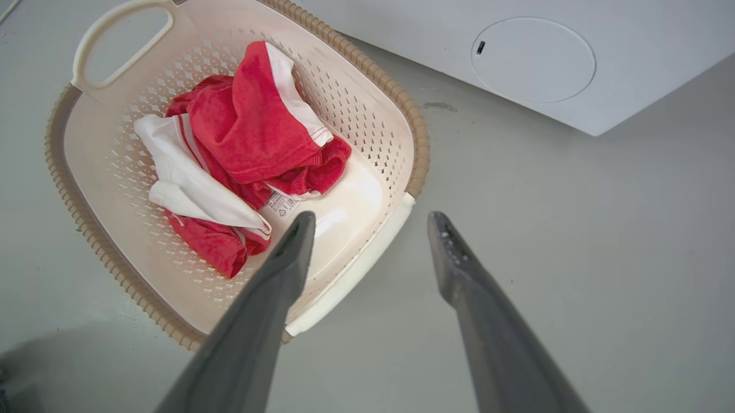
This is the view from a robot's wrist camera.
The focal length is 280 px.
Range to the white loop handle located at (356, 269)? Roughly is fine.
Around 21 cm
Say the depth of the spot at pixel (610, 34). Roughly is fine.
Around 22 cm
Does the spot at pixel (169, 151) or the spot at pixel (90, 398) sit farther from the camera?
The spot at pixel (90, 398)
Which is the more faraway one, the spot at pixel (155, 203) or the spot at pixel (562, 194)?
The spot at pixel (562, 194)
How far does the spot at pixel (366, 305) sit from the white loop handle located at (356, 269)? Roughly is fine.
Around 15 cm
